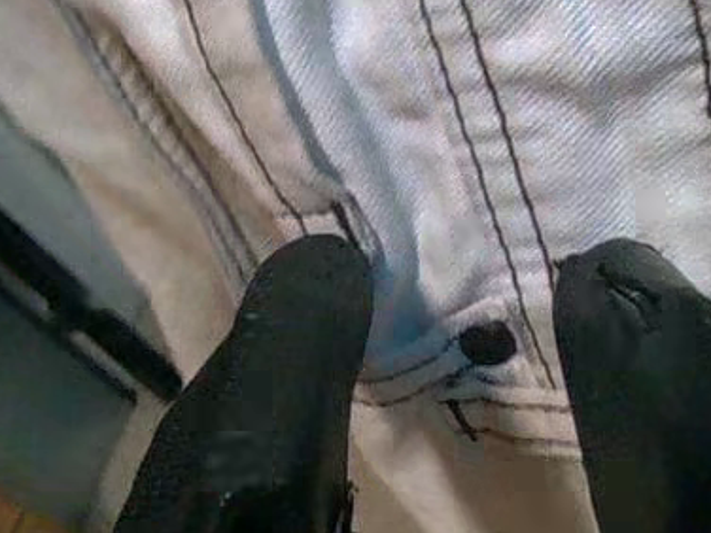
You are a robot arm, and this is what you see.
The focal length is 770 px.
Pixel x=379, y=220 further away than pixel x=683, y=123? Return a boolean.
true

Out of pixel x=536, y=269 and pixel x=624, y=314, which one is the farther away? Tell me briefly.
Probably pixel x=536, y=269.

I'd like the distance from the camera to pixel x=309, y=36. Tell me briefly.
It's about 10.8 cm away.

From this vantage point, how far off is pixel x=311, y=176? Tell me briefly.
Pixel x=311, y=176 sits about 12.0 cm away.

